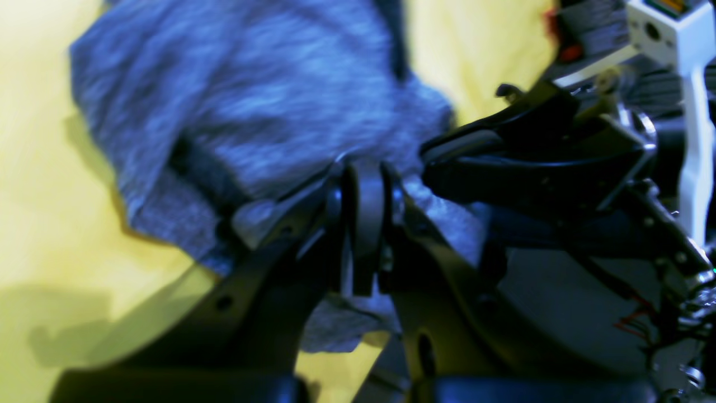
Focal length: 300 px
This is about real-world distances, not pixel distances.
Query: What is the Euclidean distance between point [93, 229] and point [362, 195]?
Result: 0.099 m
Query: What is the Euclidean distance between point [508, 58] and point [219, 235]?
Result: 0.391 m
Query: What is the Euclidean distance between point [164, 230] and point [482, 332]?
Result: 0.122 m
Query: Estimate the camera's range to point [362, 195].
Result: 0.093 m
Query: How far is point [508, 58] from me, looking through this camera?
Result: 0.372 m
Query: Point [164, 230] is how far from the camera?
Result: 0.121 m
Query: So how far away from us is point [219, 235] in this picture?
Result: 0.132 m
